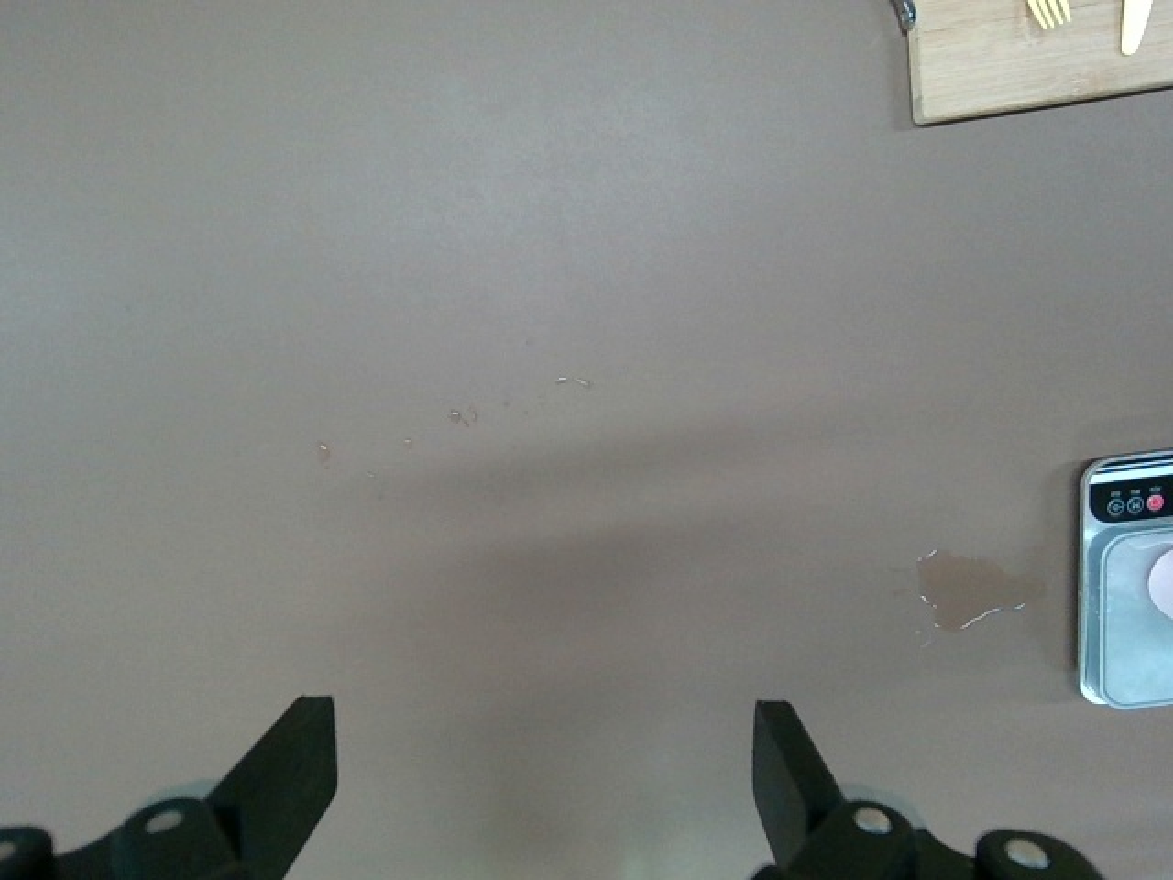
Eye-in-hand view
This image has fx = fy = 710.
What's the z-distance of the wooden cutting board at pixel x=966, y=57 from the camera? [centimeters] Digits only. 47.2
